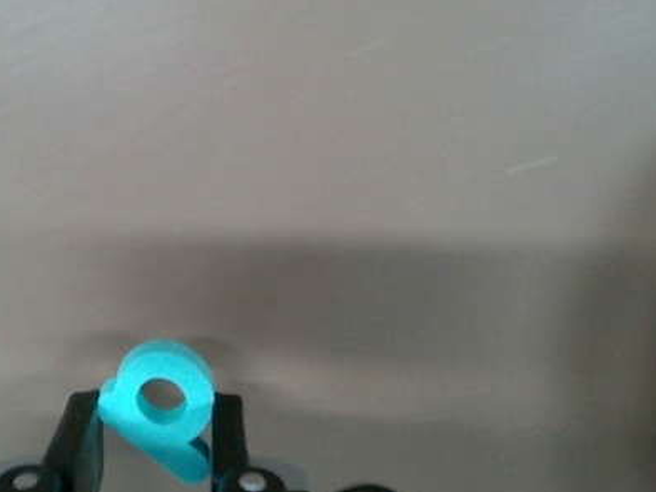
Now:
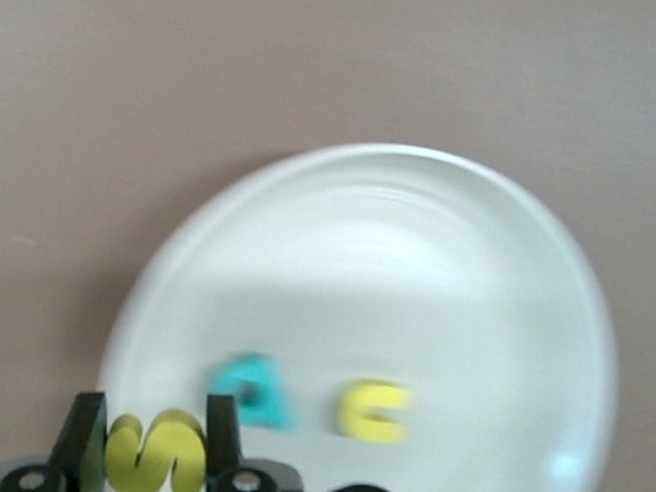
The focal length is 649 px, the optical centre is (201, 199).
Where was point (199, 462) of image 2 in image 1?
moved
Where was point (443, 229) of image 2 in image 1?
out of view
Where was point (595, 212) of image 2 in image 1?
out of view
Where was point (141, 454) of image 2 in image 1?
moved
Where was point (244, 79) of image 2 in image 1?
out of view
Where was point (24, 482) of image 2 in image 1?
on the gripper
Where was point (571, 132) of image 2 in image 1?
out of view
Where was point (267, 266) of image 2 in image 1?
out of view
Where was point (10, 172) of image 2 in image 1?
[525, 71]
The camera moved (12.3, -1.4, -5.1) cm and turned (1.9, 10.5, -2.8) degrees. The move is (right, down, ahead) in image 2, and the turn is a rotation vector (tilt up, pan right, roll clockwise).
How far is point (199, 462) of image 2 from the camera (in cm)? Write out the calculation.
In image 1: it moved, so can't triangulate
Depth ≈ 14.2 cm
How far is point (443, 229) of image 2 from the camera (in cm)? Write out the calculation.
In image 1: out of view, so can't triangulate
Depth ≈ 25.6 cm
